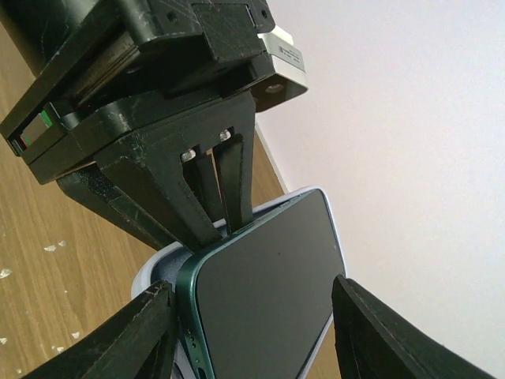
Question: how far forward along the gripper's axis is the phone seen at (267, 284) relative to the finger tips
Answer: 2.2cm

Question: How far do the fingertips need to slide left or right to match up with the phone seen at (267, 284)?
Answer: 0.5cm to the right

